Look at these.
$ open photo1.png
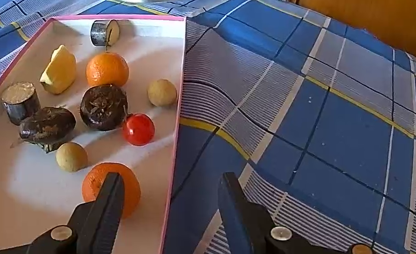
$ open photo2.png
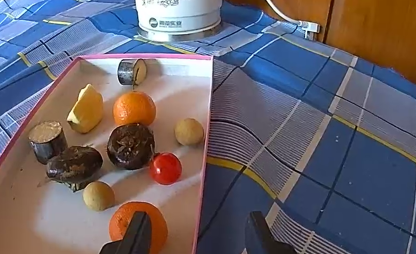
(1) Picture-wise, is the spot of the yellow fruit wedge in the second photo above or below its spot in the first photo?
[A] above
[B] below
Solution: B
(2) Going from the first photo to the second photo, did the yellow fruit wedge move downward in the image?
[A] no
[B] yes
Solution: B
